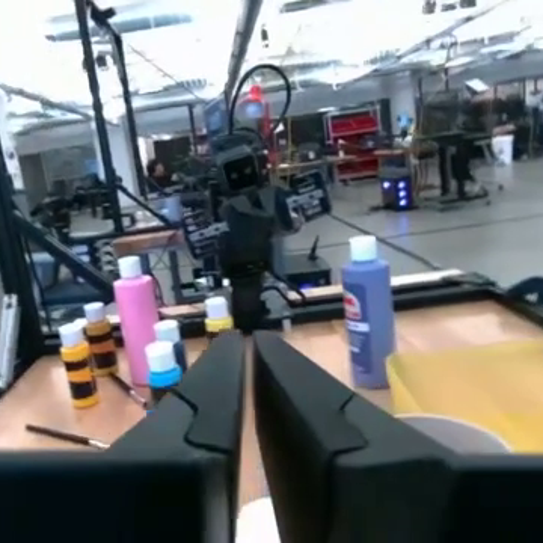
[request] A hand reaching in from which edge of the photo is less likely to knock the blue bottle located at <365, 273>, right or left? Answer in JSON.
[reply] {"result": "left"}
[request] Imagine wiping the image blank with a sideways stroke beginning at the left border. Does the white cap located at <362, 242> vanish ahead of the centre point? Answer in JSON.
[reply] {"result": "no"}
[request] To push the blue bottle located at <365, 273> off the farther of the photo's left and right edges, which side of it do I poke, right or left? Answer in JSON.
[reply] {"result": "right"}
